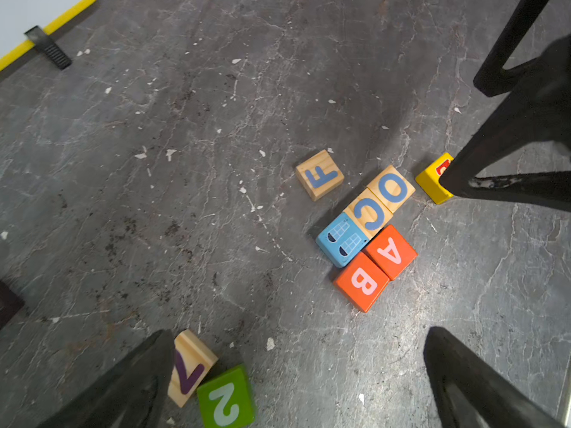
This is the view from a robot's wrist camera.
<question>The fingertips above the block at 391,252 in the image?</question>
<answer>Nope</answer>
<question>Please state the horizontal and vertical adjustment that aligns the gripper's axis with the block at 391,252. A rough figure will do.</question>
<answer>Right by 7 cm / down by 3 cm</answer>
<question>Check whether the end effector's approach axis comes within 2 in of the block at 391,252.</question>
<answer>Nope</answer>
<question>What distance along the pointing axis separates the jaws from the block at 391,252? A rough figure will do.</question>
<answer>10 cm</answer>
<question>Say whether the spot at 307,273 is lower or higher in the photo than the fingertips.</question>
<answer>Higher</answer>
